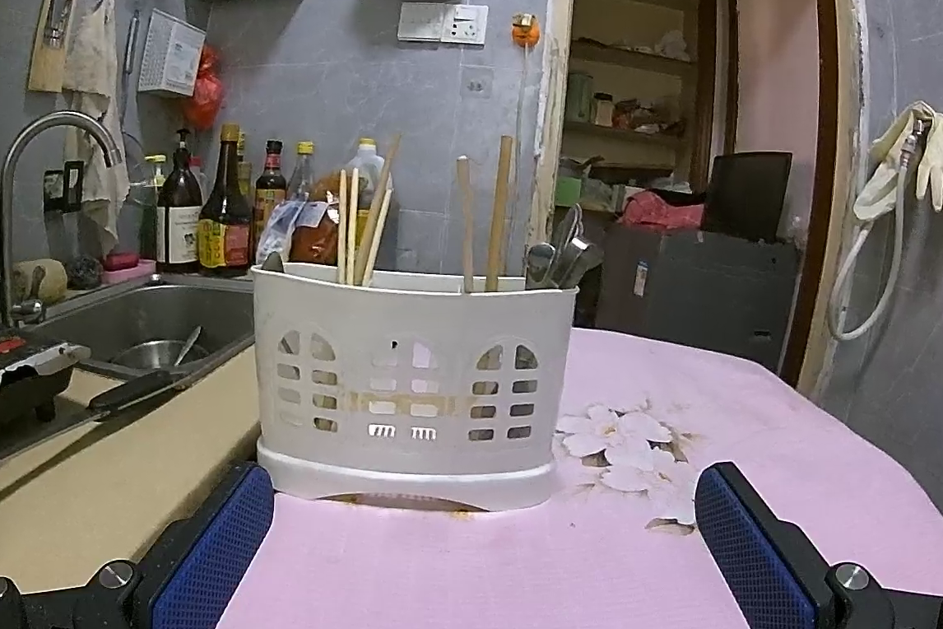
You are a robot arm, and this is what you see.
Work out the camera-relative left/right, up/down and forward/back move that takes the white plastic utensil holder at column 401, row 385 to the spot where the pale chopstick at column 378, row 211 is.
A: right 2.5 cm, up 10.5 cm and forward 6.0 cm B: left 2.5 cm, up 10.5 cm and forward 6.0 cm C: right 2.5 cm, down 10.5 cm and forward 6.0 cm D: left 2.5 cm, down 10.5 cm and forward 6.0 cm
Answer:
B
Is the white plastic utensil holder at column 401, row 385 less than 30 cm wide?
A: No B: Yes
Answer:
B
